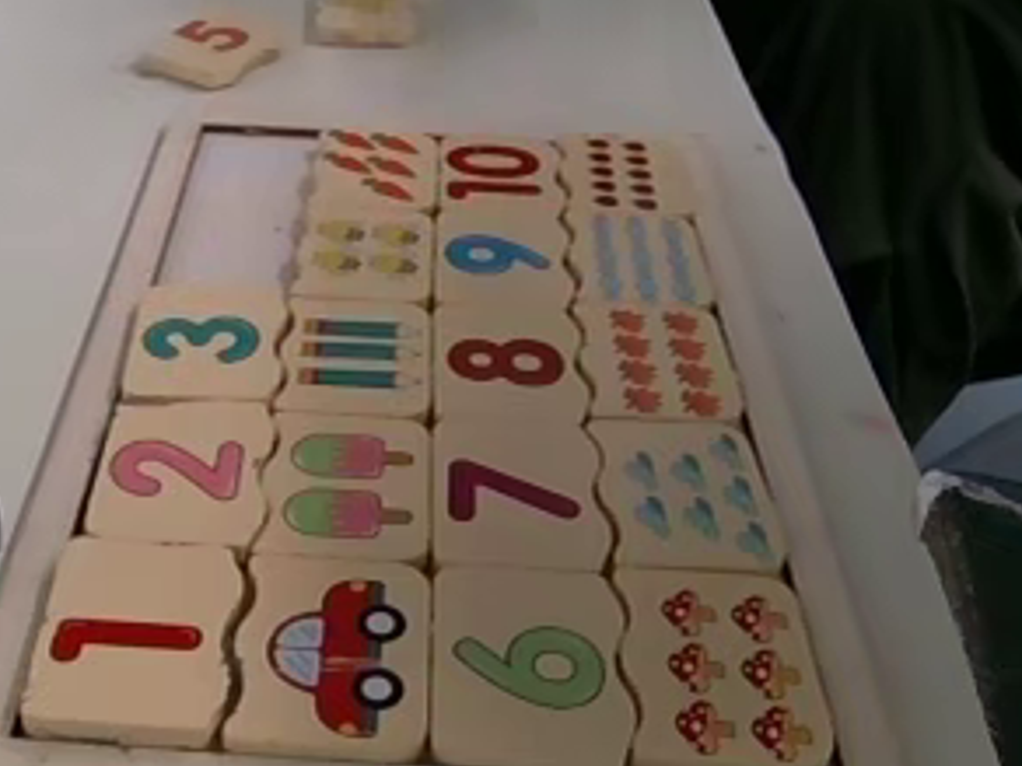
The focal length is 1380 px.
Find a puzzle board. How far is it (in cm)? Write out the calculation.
Position in the image: (421, 533)
Edge pixels: (40, 463), (816, 499)
Size in the image = √((816 - 40)² + (499 - 463)²) = 777 px
Physical size ≈ 13.1 cm
Depth = focal length · physical size / size in the image = 1380 · 13.1 / 777 = 23.3 cm
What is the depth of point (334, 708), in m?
0.190
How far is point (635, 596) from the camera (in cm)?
20.9
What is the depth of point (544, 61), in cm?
38.2
